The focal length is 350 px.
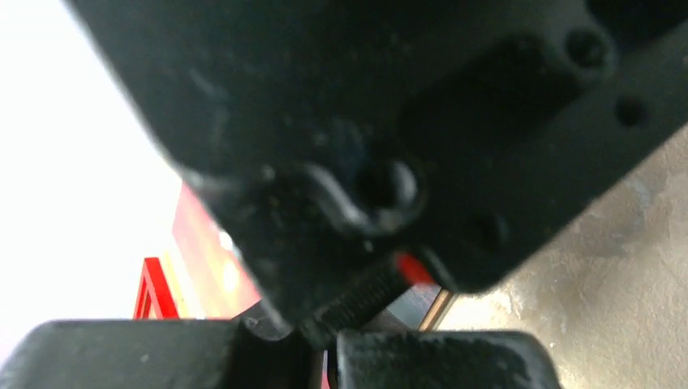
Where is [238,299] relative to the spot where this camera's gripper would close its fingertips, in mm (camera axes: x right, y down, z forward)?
(-99, 74, 187)

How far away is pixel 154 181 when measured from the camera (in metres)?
0.628

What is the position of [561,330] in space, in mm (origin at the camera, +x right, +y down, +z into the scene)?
(82, 51, 133)

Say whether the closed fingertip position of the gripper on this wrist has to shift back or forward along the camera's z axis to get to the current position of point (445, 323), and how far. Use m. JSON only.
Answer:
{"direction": "forward", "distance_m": 0.022}

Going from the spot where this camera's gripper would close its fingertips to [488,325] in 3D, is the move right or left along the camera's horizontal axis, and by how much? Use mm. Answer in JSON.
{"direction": "right", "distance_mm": 70}

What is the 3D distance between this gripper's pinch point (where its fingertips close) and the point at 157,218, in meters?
0.551

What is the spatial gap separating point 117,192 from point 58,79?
202 mm

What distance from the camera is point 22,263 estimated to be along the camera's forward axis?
59.3 centimetres

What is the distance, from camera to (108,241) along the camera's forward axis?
0.654 metres

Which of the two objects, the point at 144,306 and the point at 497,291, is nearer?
the point at 497,291

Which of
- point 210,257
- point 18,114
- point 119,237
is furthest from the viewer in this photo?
point 119,237

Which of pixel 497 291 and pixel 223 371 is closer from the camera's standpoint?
pixel 223 371

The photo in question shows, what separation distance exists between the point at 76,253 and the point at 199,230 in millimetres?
382

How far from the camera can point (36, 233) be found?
583mm

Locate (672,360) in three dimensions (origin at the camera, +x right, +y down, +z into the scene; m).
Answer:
(0.103, 0.052, 0.110)

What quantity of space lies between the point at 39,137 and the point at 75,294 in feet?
1.057

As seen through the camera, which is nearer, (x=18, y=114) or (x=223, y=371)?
(x=223, y=371)

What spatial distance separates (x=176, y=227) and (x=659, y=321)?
526 millimetres

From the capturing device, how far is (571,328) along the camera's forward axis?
0.131 metres

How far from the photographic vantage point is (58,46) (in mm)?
487

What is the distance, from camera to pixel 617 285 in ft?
0.398

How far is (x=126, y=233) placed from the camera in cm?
66.7

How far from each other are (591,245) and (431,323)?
0.082 m

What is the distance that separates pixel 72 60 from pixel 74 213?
0.849ft

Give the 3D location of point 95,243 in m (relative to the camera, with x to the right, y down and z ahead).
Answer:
(-0.475, 0.086, 0.644)

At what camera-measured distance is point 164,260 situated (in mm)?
543

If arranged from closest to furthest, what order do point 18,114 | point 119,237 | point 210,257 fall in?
1. point 210,257
2. point 18,114
3. point 119,237
